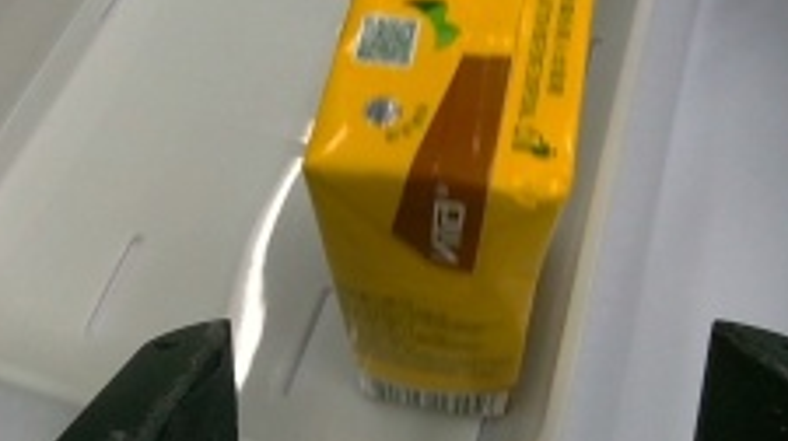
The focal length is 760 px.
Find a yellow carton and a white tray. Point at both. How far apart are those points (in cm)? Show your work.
Yellow carton: at (446, 124), depth ≈ 11.4 cm
White tray: at (61, 211), depth ≈ 24.2 cm
Gap across the image ≈ 11.5 cm
Depth gap = 24.2 - 11.4 = 12.8 cm
Straight-line distance = √(gap across the image² + depth gap²) = √(11.5² + 12.8²) = 17.2 cm
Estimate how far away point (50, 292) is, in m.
0.229
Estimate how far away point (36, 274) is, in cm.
23.2
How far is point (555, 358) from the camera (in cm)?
17.2
